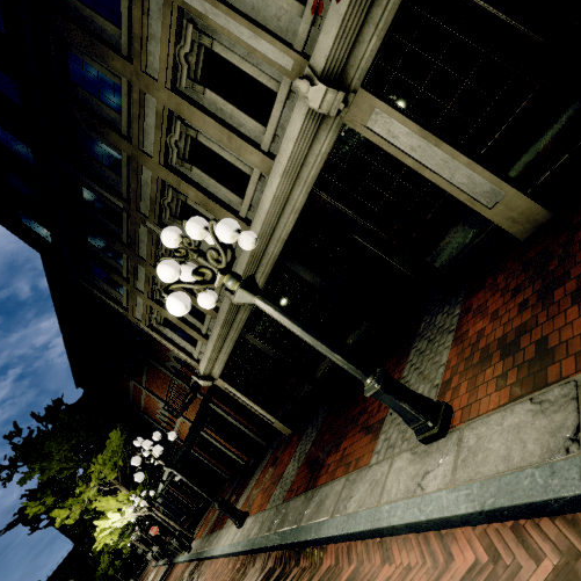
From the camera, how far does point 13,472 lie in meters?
17.4

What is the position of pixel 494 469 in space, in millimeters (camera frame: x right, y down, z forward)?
(1567, 1368, 2829)

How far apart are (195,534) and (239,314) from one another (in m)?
15.6

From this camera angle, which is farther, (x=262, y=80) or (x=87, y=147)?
(x=87, y=147)

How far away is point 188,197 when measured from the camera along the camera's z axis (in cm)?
804

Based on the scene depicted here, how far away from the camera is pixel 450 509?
2980mm

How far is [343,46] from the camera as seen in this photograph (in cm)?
452

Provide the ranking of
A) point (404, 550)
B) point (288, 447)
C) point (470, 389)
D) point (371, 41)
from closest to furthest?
point (404, 550), point (470, 389), point (371, 41), point (288, 447)

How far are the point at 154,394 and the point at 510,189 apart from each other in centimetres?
1955

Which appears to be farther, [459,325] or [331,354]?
[459,325]

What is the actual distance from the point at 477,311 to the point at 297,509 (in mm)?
4610

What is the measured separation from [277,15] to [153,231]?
569 centimetres

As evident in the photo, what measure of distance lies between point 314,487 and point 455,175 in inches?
220

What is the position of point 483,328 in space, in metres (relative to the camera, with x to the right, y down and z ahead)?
(2.37, 0.47, 4.51)

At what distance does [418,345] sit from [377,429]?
159cm

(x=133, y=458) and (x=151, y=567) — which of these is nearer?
(x=133, y=458)

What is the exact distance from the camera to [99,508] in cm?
1863

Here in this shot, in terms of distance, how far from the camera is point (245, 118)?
243 inches

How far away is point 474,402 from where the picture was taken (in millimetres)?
3675

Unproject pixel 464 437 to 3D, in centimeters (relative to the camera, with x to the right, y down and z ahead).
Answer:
(162, 137, 343)

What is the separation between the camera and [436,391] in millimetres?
4538

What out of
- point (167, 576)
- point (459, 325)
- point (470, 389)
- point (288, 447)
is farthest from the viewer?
point (167, 576)

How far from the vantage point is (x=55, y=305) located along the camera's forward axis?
18.0 metres
